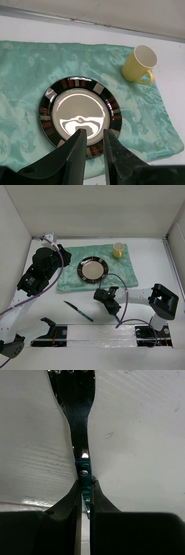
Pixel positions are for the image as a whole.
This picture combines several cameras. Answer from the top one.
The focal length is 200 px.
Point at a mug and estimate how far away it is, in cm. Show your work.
Location: (141, 64)
Endpoints: (136, 82), (143, 45)
Apparent size = √((143 - 136)² + (82 - 45)²) = 38 px
Actual size ≈ 11.5 cm
Depth = focal length × actual size / apparent size = 200 × 11.5 / 38 = 60.5 cm
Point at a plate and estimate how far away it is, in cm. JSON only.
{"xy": [78, 115], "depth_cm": 53.0}
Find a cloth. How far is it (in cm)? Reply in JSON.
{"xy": [3, 87], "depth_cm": 47.8}
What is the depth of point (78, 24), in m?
0.66
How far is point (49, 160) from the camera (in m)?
0.09
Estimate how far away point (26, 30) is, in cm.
57.0
